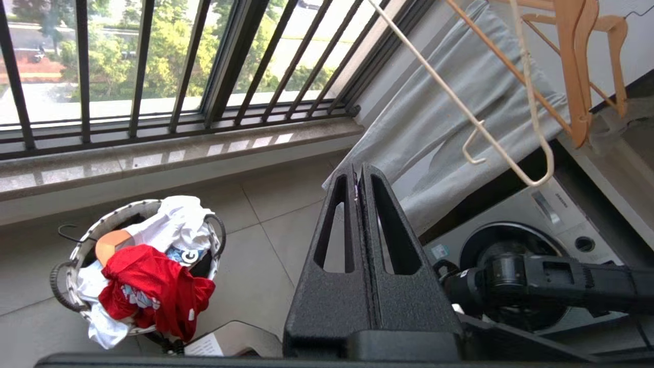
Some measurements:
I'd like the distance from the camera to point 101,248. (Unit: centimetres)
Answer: Approx. 89.8 centimeters
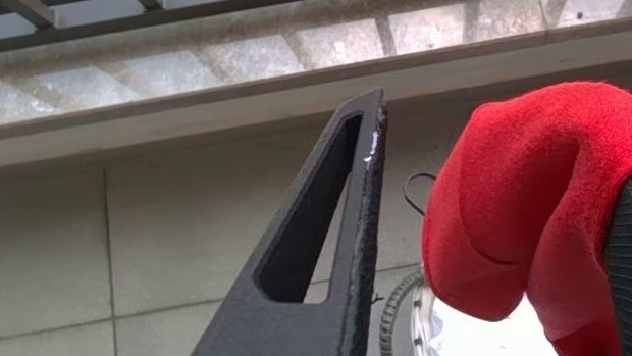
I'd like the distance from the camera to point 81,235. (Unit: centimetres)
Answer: Approx. 119.6 centimeters
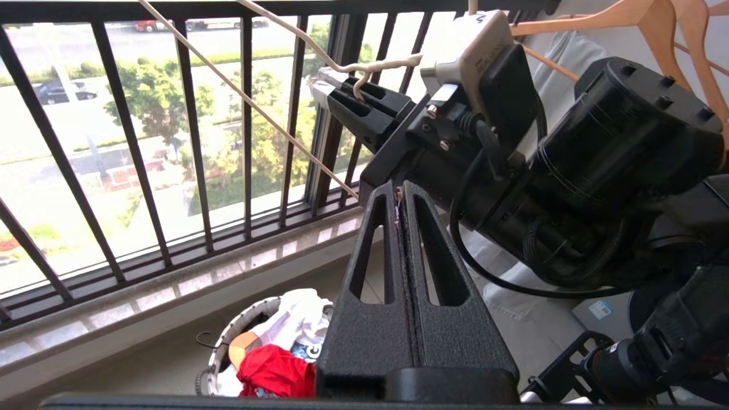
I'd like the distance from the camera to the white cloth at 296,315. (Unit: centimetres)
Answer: Approx. 113.1 centimeters
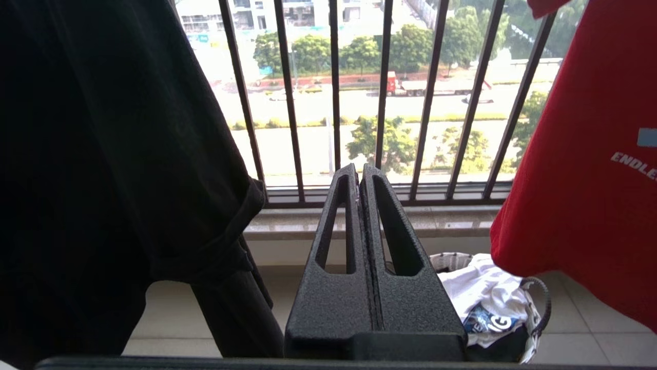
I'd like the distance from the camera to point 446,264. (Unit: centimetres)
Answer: Approx. 98.7 centimeters
